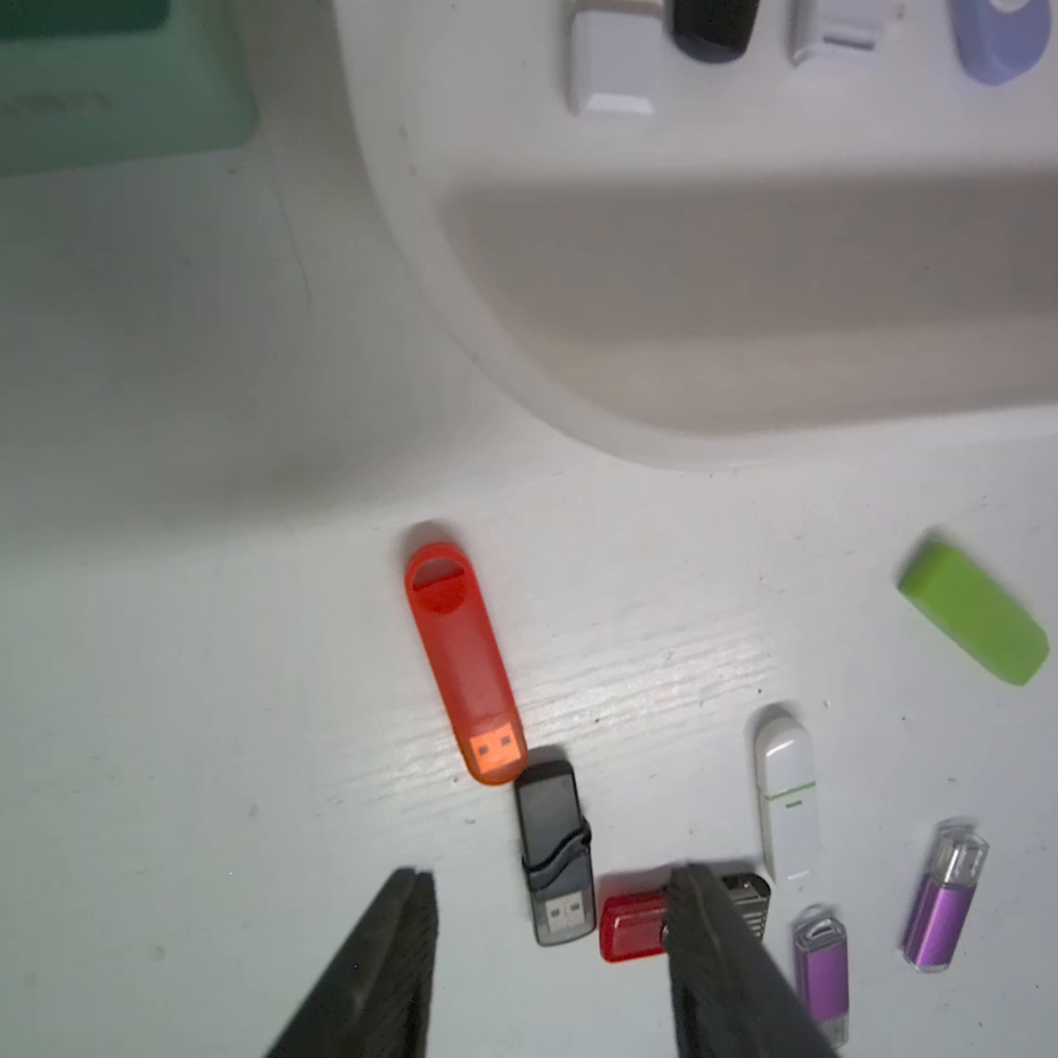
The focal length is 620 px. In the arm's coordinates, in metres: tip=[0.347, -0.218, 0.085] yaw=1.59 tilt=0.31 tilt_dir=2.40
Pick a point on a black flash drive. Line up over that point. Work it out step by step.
Black flash drive: at (551, 822)
Going straight down, the gripper lands at: (504, 691)
Gap right in the image ~ 0.012 m
Gap up in the image ~ -0.039 m
Image right, in the arm's axes = (cos(yaw), sin(yaw)) = (cos(1.59), sin(1.59)) = (-0.019, 1.000)
Image up, in the arm's axes = (-sin(yaw), cos(yaw)) = (-1.000, -0.019)
Move = gap right * image right + gap up * image up = 0.012 * (-0.019, 1.000) + (-0.039) * (-1.000, -0.019) = (0.039, 0.013) m
Goal = tip + move = (0.347, -0.218) + (0.039, 0.013) = (0.386, -0.205) m
Distance to move = sqrt(0.039**2 + 0.013**2) = 0.041 m
Lined up before moving (within 0.02 m)? 0.041 >= 0.02, so no
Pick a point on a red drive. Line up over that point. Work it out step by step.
Red drive: at (447, 603)
Going straight down, the gripper lands at: (504, 691)
Gap right in the image ~ -0.013 m
Gap up in the image ~ 0.023 m
Image right, in the arm's axes = (cos(yaw), sin(yaw)) = (cos(1.59), sin(1.59)) = (-0.019, 1.000)
Image up, in the arm's axes = (-sin(yaw), cos(yaw)) = (-1.000, -0.019)
Move = gap right * image right + gap up * image up = -0.013 * (-0.019, 1.000) + 0.023 * (-1.000, -0.019) = (-0.023, -0.013) m
Goal = tip + move = (0.347, -0.218) + (-0.023, -0.013) = (0.324, -0.231) m
Distance to move = sqrt((-0.023)**2 + (-0.013)**2) = 0.026 m
Lined up before moving (within 0.02 m)? 0.026 >= 0.02, so no
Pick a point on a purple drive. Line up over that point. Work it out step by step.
Purple drive: at (956, 860)
Going straight down, the gripper lands at: (504, 691)
Gap right in the image ~ 0.155 m
Gap up in the image ~ -0.079 m
Image right, in the arm's axes = (cos(yaw), sin(yaw)) = (cos(1.59), sin(1.59)) = (-0.019, 1.000)
Image up, in the arm's axes = (-sin(yaw), cos(yaw)) = (-1.000, -0.019)
Move = gap right * image right + gap up * image up = 0.155 * (-0.019, 1.000) + (-0.079) * (-1.000, -0.019) = (0.076, 0.157) m
Goal = tip + move = (0.347, -0.218) + (0.076, 0.157) = (0.423, -0.061) m
Distance to move = sqrt(0.076**2 + 0.157**2) = 0.174 m
Lined up before moving (within 0.02 m)? 0.174 >= 0.02, so no
